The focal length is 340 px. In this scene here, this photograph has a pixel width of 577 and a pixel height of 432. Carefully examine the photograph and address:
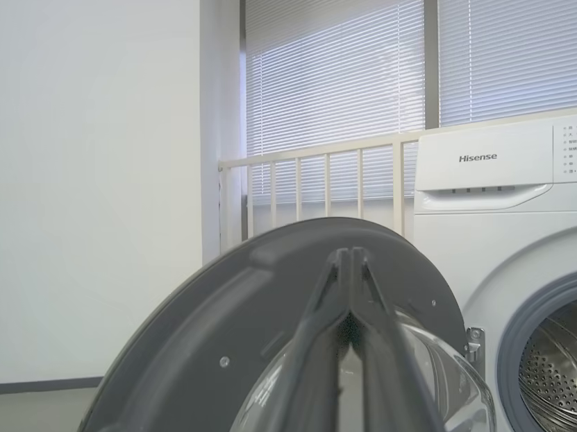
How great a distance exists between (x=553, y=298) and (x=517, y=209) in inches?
5.45

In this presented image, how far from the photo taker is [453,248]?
0.474 meters

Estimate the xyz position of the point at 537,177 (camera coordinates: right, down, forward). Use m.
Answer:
(0.333, -0.053, 0.399)

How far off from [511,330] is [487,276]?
0.097 m

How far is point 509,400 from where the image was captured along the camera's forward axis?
1.444 feet

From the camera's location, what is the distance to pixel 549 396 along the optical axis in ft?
1.384

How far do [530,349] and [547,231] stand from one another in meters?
0.187

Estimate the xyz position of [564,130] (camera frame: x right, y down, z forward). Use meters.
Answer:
(0.360, -0.115, 0.382)

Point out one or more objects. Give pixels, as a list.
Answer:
- washing machine door (216,322)

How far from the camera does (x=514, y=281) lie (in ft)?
1.449

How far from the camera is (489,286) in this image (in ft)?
1.520

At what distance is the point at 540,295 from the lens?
0.418 meters

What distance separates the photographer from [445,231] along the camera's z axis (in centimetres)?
48.4

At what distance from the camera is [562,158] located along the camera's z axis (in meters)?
0.383

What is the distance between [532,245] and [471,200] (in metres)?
0.103
